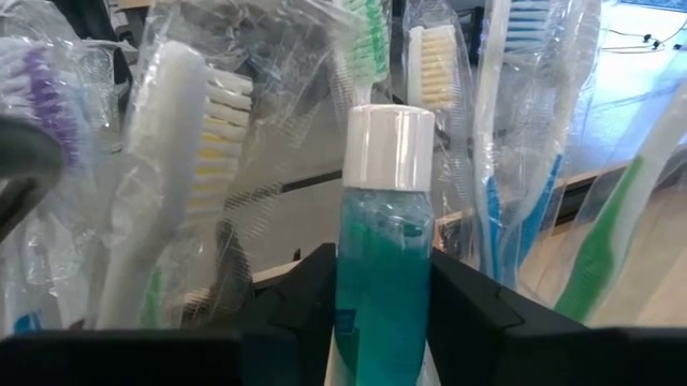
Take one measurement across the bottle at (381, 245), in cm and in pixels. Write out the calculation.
Actual size ≈ 2.3 cm
Endpoints: (339, 243), (431, 248)
Size in the image = √((431 − 339)² + (248 − 243)²) = 92 px
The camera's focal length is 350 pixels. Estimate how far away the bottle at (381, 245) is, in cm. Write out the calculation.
Depth = focal length × actual size / size in the image = 350 × 2.3 / 92 = 8.7 cm
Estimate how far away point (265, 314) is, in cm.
6.2
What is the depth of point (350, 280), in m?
0.09
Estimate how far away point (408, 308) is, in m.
0.09
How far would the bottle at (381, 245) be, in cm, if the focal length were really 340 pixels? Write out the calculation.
Depth = focal length × actual size / size in the image = 340 × 2.3 / 92 = 8.5 cm
